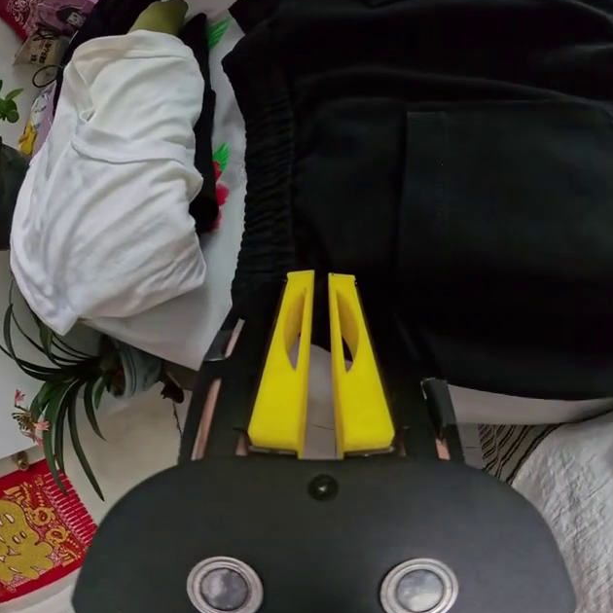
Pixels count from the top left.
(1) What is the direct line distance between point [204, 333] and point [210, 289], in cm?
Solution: 5.1 centimeters
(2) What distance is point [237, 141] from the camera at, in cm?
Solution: 25.3 centimeters
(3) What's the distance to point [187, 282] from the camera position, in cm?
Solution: 22.4 centimeters
